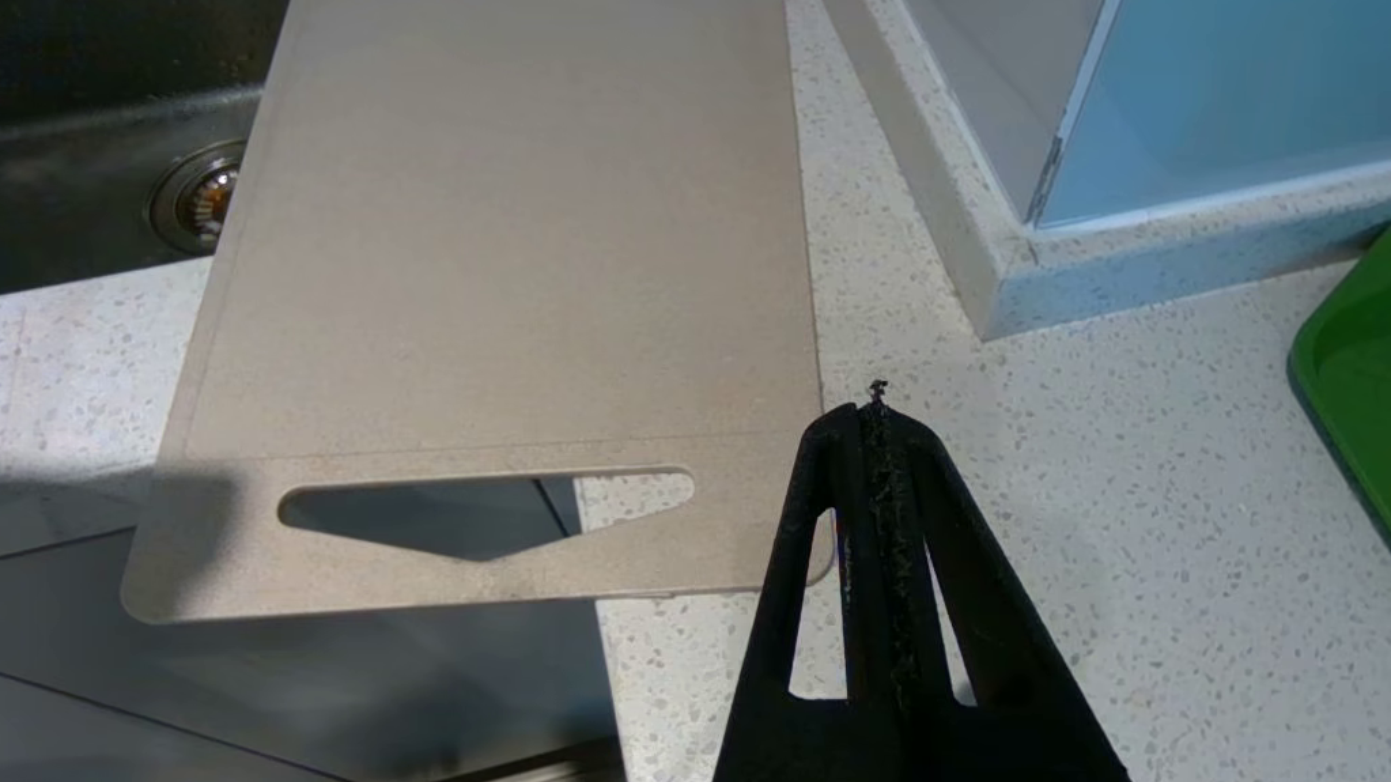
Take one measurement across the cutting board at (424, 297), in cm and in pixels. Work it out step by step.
True size ≈ 25.7 cm
Edge pixels: (204, 297), (811, 297)
Apparent size = 811 − 204 = 607 px
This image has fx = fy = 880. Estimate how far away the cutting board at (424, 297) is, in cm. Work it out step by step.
Depth = focal length × true size ÷ apparent size = 880 × 25.7 ÷ 607 = 37.3 cm
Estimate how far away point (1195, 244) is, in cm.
34.5
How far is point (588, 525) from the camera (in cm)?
32.8
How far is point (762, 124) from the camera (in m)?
0.417
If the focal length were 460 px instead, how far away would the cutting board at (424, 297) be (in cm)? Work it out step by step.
Depth = focal length × true size ÷ apparent size = 460 × 25.7 ÷ 607 = 19.5 cm
